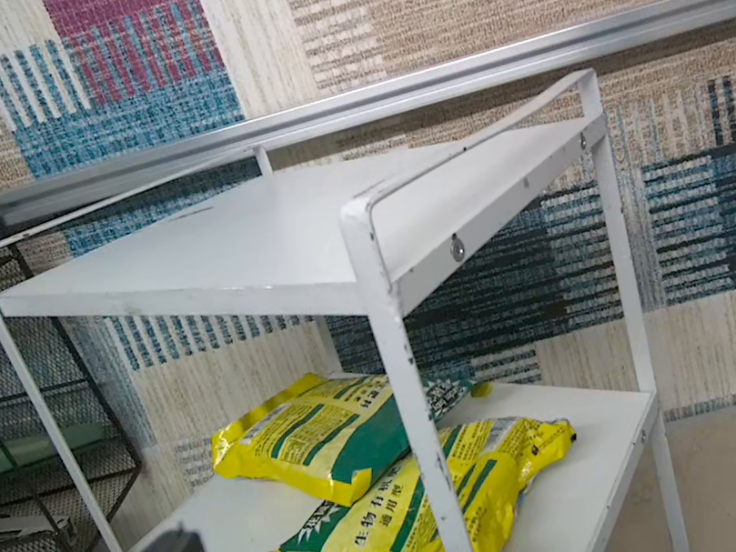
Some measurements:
the surface at (649, 429) depth estimate	36.6 cm
the surface at (731, 125) depth estimate	52.9 cm
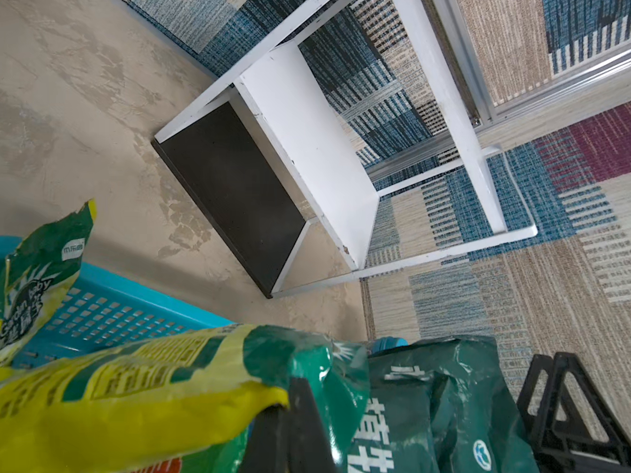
the surface at (386, 66) depth estimate	65.2 cm
the surface at (574, 422) depth estimate	28.5 cm
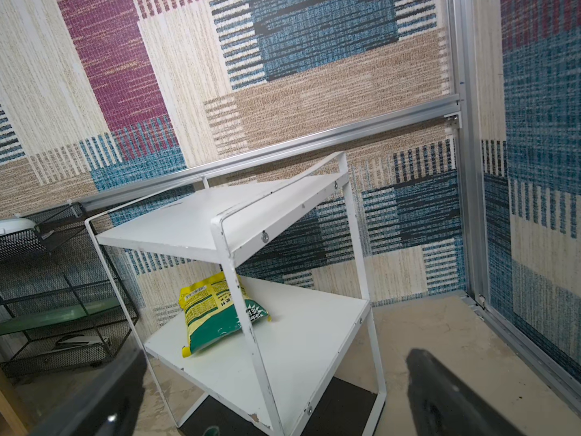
the surface at (569, 325) depth estimate	45.1 cm
the surface at (26, 14) depth estimate	48.1 cm
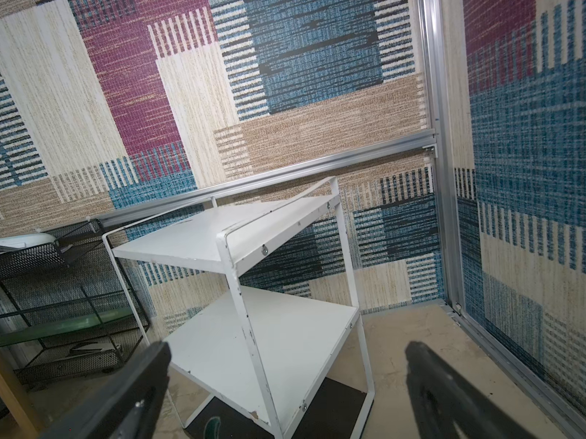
the surface at (116, 222) depth estimate	59.1 cm
the surface at (397, 149) depth estimate	56.1 cm
